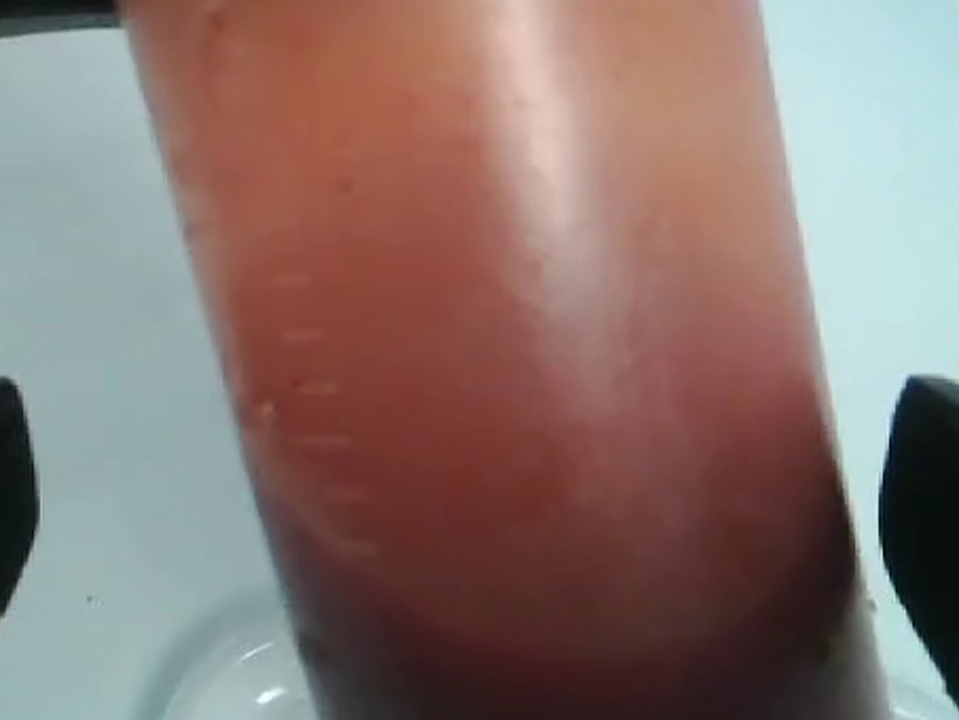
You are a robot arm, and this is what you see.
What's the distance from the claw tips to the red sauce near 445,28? It measures 0.060m.
